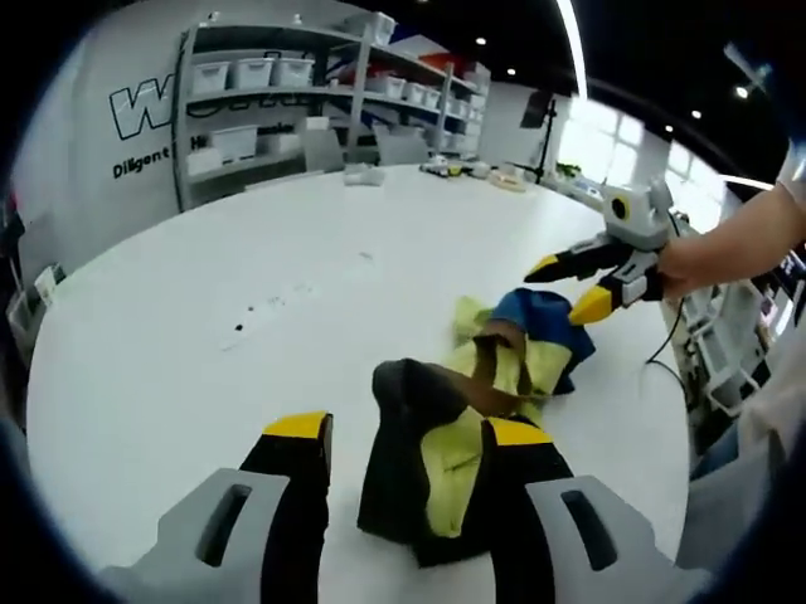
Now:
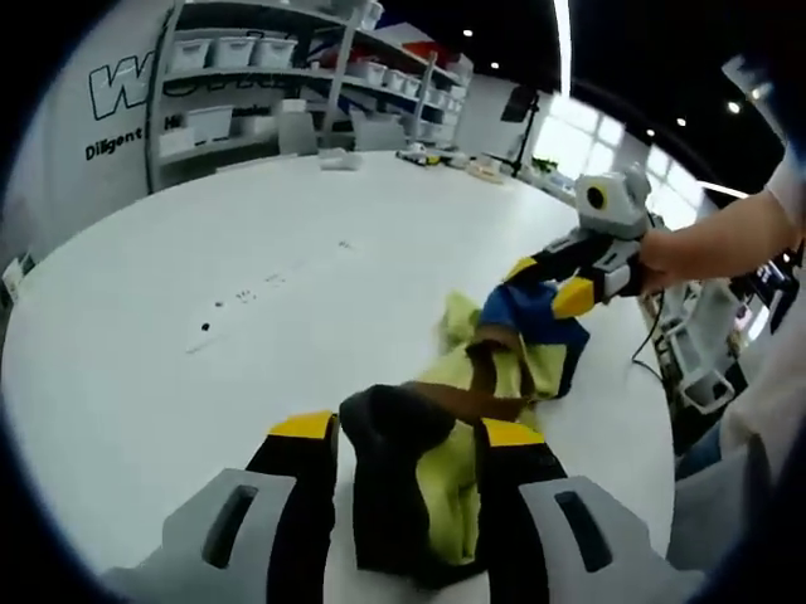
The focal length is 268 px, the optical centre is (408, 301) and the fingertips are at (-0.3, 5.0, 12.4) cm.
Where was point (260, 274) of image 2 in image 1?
[284, 284]
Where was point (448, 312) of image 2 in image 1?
[457, 316]
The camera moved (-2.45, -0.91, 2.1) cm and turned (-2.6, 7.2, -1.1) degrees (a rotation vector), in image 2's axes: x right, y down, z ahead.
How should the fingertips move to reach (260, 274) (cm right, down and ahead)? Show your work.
Same point in image 1: (284, 284)
Lens distortion: too large to triangulate
Depth by eye ≈ 28.6 cm
Right of the camera ≈ -17.9 cm
Down from the camera ≈ -3.2 cm
Offset = (right, down, depth) − fingertips = (-17.9, -3.2, 28.6) − (-0.3, 5.0, 12.4) = (-17.6, -8.2, 16.2) cm
Would the fingertips close on that exact spot? no
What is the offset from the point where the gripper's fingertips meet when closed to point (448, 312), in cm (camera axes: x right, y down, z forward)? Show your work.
Same point in image 1: (457, 316)
Lens distortion: small
Corrected for the turn = (457, 316) rotated by (2.6, -7.2, 1.1) degrees = (423, 304)
Shift in x = 423 − 448 = -25 px
Pixels from centre = 423 − 408 = 15 px
Depth = (focal length × move right − pixels from centre × move ahead) ÷ shift = (268 × (-2.45) − 15 × 2.1) ÷ (-25) = (-656.6 − 31.5) ÷ (-25) = -688.1 ÷ (-25) = 27.5 cm
Right of the camera = (x − centre x) × depth ÷ focal length = (448 − 408) × 27.5 ÷ 268 = 4.1 cm
Down from the camera = (y − centre y) × depth ÷ focal length = (312 − 301) × 27.5 ÷ 268 = 1.1 cm
Offset = (right, down, depth) − fingertips = (4.1, 1.1, 27.5) − (-0.3, 5.0, 12.4) = (4.4, -3.9, 15.1) cm
Would the fingertips close on that exact spot? no
